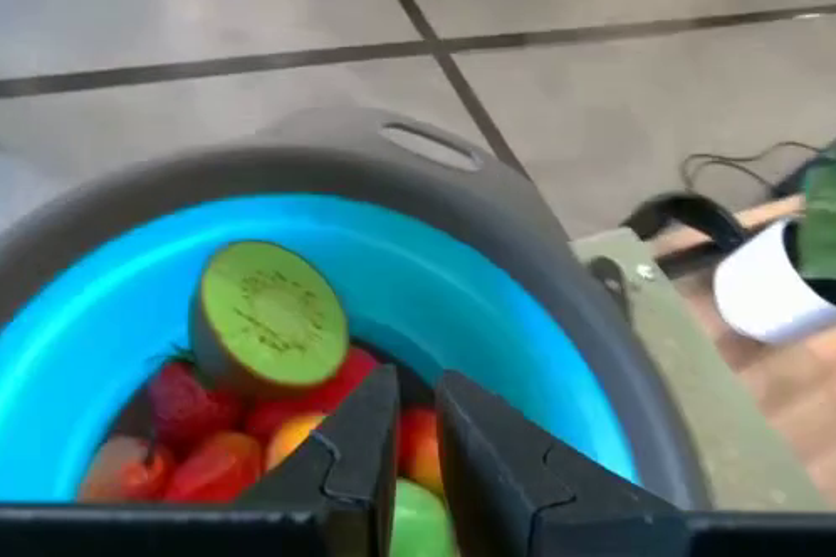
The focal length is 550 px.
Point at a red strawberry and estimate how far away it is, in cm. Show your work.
Pixel: (197, 411)
Edges: (148, 386), (215, 431)
Size in pixels = sqrt((215 - 148)**2 + (431 - 386)**2) = 81 px
Actual size ~ 2.6 cm
Distance from the camera = focal length * actual size / size in pixels = 550 * 2.6 / 81 = 17.7 cm
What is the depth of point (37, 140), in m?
1.43
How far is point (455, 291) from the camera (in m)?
0.19
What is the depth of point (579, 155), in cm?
196.6
